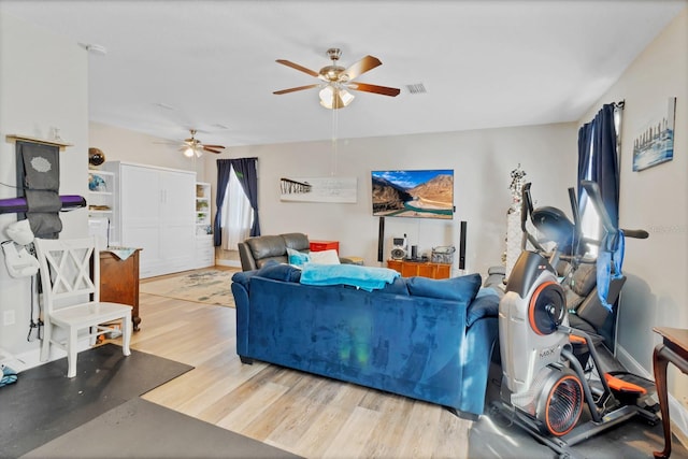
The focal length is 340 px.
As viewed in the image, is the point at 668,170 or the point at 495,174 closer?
the point at 668,170

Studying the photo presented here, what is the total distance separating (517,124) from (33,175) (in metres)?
5.68

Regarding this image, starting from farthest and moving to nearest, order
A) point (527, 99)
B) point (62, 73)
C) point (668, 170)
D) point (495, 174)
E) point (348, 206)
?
point (348, 206)
point (495, 174)
point (527, 99)
point (62, 73)
point (668, 170)

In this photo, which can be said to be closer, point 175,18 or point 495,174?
point 175,18

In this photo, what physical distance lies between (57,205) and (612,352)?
5.04 metres

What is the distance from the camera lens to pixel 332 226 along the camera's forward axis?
6.56 metres

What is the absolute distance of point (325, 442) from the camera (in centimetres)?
192

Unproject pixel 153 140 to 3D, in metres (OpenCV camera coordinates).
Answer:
(-3.63, -1.70, 6.52)

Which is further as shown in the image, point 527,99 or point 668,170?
point 527,99

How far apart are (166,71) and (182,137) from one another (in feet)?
10.6

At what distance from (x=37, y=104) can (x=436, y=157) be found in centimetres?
499

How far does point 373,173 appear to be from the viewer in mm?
6055

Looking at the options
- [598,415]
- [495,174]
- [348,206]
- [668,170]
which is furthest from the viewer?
[348,206]

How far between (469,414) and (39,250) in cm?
333

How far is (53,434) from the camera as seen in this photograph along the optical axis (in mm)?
1914

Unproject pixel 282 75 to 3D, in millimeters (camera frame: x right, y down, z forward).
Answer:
(-632, -1571, 3500)

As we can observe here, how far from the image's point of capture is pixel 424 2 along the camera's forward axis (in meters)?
2.27

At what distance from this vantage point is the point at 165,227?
6.34 meters

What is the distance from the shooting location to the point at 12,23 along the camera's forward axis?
2.59 meters

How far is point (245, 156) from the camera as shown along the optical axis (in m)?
7.35

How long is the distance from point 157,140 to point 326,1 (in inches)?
218

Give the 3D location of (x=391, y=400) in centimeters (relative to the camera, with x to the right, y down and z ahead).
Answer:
(33, 118, 236)

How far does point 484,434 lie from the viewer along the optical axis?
2014mm
